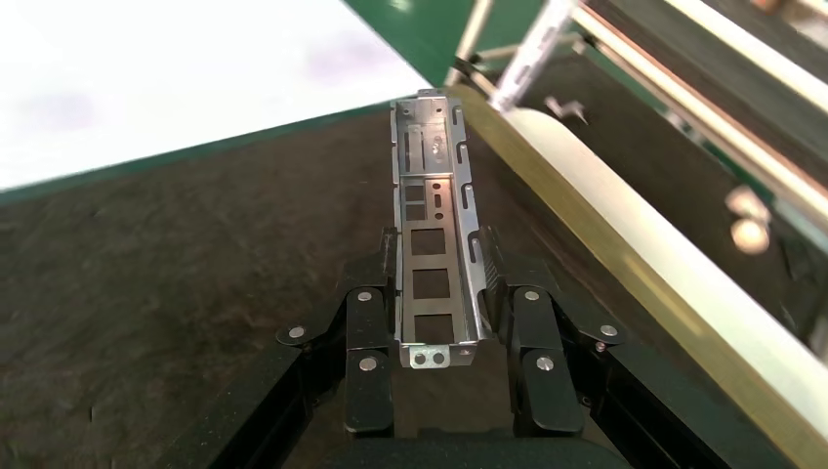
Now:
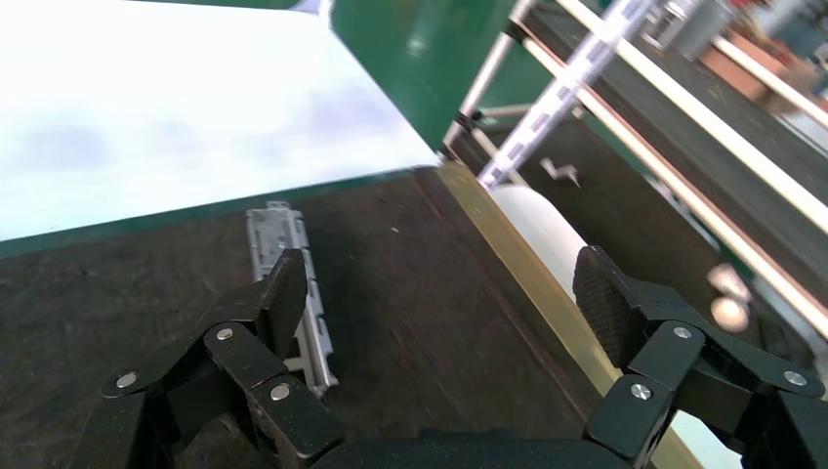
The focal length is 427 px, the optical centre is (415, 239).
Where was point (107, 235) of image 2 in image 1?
[112, 176]
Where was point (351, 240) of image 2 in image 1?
[363, 167]
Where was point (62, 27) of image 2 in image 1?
out of view
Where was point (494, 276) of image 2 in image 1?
[514, 192]
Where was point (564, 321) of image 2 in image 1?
[591, 232]
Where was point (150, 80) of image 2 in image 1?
[134, 35]
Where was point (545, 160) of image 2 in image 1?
[549, 99]
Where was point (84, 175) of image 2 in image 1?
[81, 135]
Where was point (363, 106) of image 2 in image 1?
[358, 47]
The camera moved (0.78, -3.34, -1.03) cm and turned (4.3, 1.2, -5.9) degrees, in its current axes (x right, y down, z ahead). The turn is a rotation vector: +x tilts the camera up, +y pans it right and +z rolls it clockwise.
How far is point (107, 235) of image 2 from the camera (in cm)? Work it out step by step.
Match in image 1: (112, 176)
Lens distortion: small
Corrected for the turn = (112, 176) rotated by (-4.3, -1.2, 5.9) degrees = (108, 176)
Disparity in y = 176 − 235 = -59 px
Pixels from centre = 176 − 239 = -63 px
Depth = (focal length × move down − pixels from centre × move ahead) / disparity = (427 × (-3.34) − (-63) × (-1.03)) / (-59) = (-1426.18 − 64.89) / (-59) = -1491.07 / (-59) = 25.3 cm
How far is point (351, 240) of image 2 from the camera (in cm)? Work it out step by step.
Match in image 1: (363, 167)
Lens distortion: small
Corrected for the turn = (363, 167) rotated by (-4.3, -1.2, 5.9) degrees = (360, 194)
Disparity in y = 194 − 240 = -46 px
Pixels from centre = 194 − 239 = -45 px
Depth = (focal length × move down − pixels from centre × move ahead) / disparity = (427 × (-3.34) − (-45) × (-1.03)) / (-46) = (-1426.18 − 46.35) / (-46) = -1472.53 / (-46) = 32.0 cm
